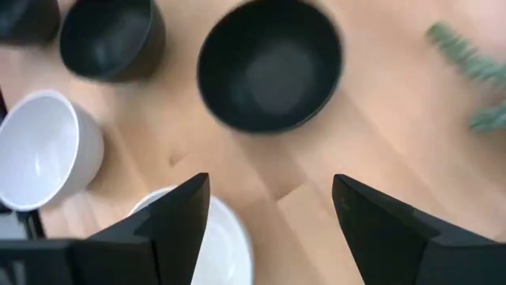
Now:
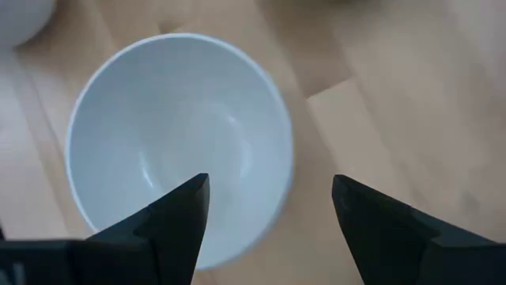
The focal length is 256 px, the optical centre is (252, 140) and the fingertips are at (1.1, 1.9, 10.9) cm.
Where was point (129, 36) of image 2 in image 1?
[152, 174]
